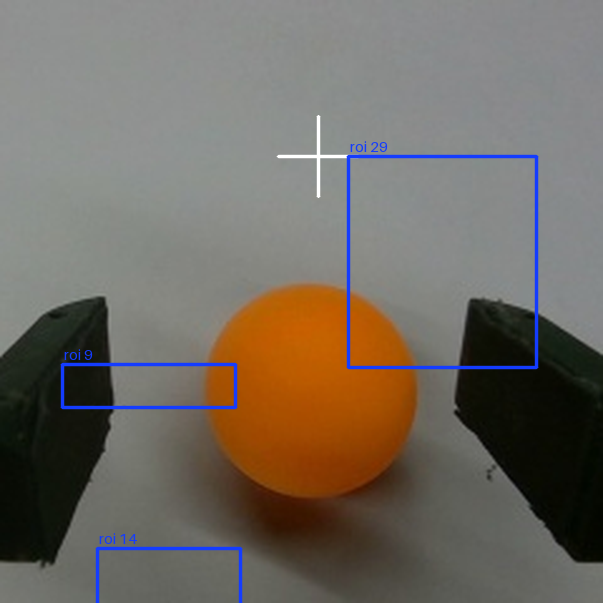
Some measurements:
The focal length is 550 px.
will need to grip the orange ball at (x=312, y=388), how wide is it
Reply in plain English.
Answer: Maybe 39 millimeters.
